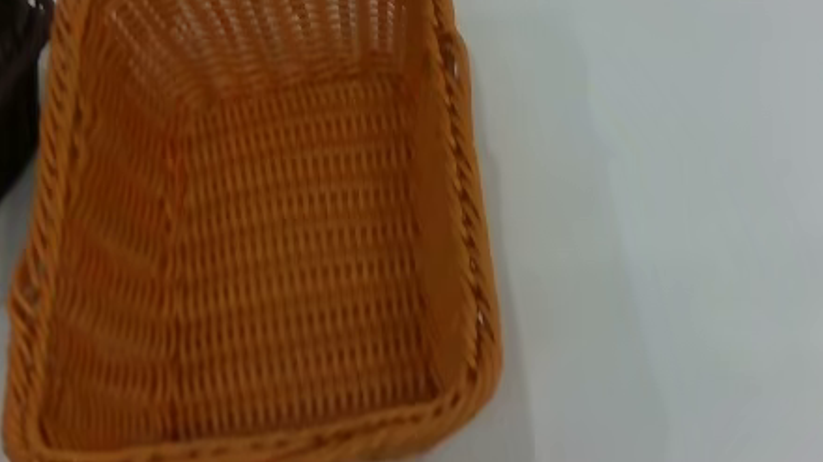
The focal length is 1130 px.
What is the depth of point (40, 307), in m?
0.479
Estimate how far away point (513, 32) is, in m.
0.645
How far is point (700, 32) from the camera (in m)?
0.630
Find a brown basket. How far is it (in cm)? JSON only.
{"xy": [251, 212], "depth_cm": 58.5}
